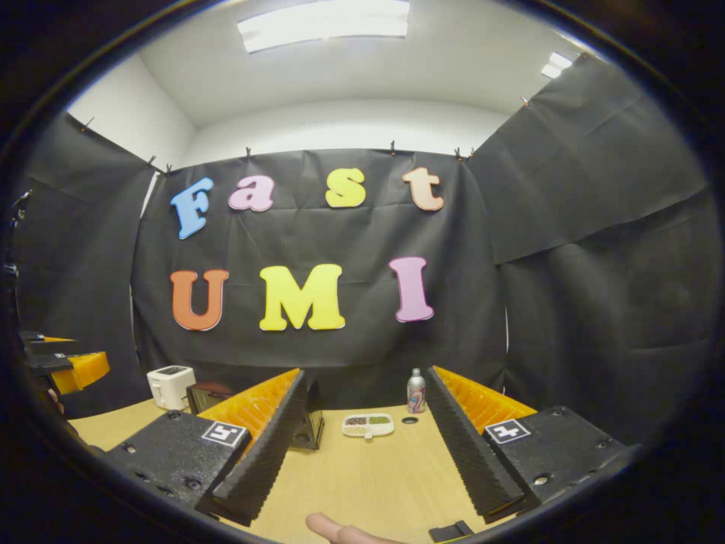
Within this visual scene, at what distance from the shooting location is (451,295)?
0.980 m

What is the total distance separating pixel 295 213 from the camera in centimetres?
105.4

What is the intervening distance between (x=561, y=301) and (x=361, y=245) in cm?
84.8

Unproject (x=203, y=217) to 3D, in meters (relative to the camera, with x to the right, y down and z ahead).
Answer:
(-0.785, -0.312, 0.982)

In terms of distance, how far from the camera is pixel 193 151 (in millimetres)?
1499

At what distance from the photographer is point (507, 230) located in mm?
926

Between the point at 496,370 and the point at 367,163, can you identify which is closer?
the point at 496,370

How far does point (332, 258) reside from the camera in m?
1.009

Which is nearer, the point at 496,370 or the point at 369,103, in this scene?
the point at 496,370

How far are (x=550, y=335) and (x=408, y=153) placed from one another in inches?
49.83

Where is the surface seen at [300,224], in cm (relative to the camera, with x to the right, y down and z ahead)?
(-27.8, -24.0, 104.0)

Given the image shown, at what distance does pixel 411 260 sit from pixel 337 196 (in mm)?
490

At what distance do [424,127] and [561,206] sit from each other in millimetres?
1492

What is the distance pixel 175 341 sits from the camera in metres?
0.824

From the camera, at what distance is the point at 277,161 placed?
3.714 ft

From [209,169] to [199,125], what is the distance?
1466mm

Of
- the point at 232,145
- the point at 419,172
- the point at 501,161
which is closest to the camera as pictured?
the point at 501,161

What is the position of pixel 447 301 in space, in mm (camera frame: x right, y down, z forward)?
(358, 142, 970)

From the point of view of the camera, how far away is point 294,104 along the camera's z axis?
1.694 meters

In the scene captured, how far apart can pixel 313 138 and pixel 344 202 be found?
0.825 meters

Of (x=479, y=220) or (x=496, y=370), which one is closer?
(x=496, y=370)

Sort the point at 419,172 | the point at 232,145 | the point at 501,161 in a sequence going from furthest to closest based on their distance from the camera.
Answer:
the point at 232,145 → the point at 419,172 → the point at 501,161

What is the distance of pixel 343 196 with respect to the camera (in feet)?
3.599
